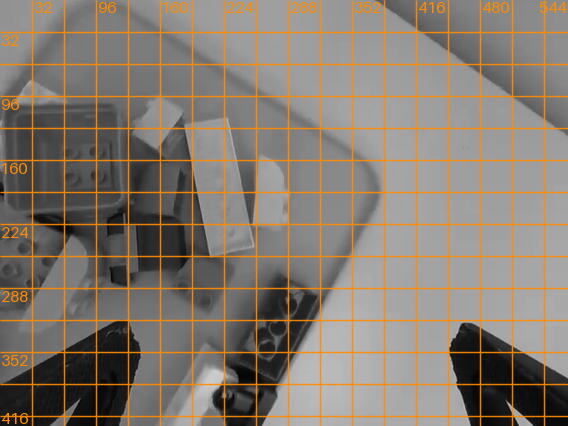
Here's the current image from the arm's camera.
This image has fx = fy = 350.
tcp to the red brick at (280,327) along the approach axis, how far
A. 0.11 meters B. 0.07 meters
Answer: A. 0.11 meters
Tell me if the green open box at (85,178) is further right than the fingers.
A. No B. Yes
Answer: A. No
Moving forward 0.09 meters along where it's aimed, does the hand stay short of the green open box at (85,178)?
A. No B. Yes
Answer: B. Yes
